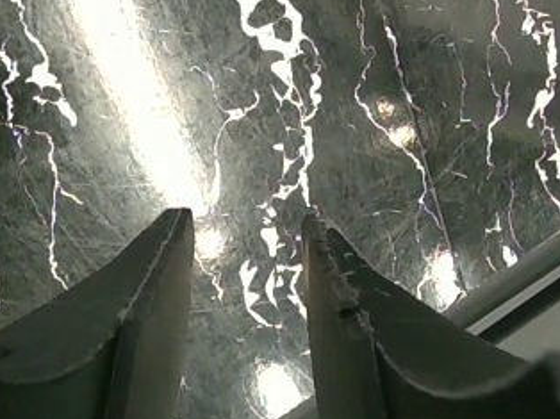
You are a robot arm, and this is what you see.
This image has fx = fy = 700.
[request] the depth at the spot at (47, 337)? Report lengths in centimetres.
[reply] 7.6
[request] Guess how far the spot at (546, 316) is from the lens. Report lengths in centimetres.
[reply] 40.5
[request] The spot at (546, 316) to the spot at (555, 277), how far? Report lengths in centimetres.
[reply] 2.3
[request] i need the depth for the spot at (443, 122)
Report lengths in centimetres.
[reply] 33.5
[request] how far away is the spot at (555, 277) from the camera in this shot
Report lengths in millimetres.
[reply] 408
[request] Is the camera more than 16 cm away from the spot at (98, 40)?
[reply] yes
